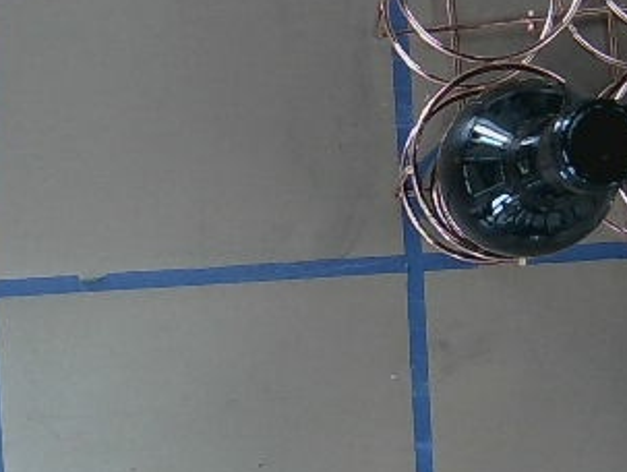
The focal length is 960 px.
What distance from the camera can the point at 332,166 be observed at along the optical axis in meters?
0.544

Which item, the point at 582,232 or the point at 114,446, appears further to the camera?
the point at 114,446

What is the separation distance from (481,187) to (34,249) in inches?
11.27

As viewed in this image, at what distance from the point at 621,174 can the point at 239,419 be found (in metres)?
0.313

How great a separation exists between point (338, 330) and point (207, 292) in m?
0.077

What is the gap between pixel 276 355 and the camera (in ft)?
1.775

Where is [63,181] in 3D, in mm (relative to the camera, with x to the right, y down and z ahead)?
(-142, -31, 547)

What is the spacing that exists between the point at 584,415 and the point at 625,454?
1.28 inches

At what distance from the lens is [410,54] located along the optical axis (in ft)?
1.791

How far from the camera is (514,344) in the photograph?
0.537 meters

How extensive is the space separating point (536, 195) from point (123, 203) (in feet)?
0.887

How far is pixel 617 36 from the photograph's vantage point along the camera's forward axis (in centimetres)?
54.3

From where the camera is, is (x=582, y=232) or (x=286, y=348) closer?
(x=582, y=232)

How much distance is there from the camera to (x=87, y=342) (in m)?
0.544

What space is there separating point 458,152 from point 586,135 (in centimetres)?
9.8

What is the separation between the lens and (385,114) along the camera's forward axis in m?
0.544

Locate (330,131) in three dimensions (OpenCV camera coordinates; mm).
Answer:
(9, -59, 544)

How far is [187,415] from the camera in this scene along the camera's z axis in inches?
21.31

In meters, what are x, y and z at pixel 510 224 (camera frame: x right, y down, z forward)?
(0.076, -0.004, 0.370)

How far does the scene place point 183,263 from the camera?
0.544 metres
